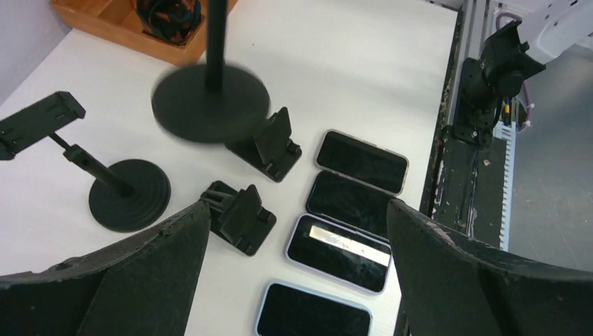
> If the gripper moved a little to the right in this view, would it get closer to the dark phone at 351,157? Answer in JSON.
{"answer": "yes"}
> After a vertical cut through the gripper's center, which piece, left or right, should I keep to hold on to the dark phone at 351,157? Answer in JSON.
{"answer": "right"}
